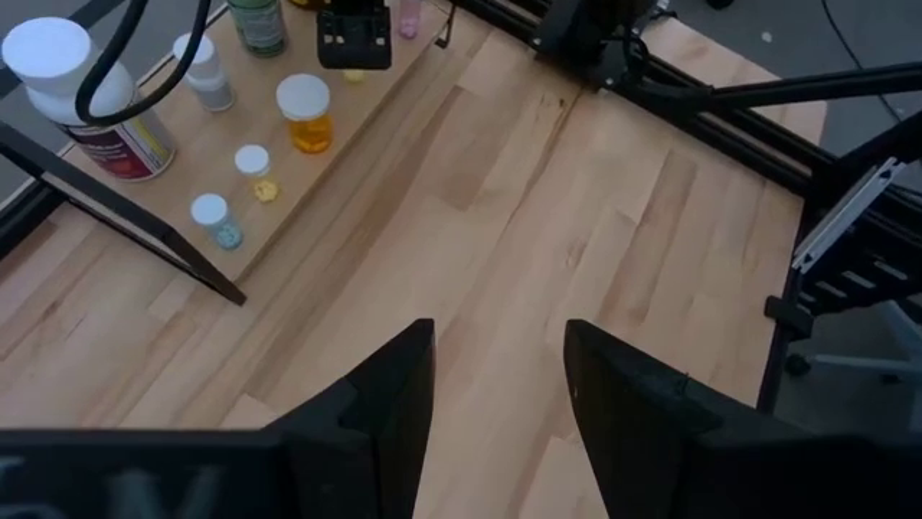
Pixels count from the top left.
the white bottle @ column 49, row 49 lateral displacement from the jaws	28.9 cm left.
the white cap @ column 303, row 92 target offset from the fingertips	15.3 cm left / 5.8 cm up / 33.9 cm forward.
forward gap from the gripper tips along the tool axis to the white bottle @ column 49, row 49	24.3 cm.
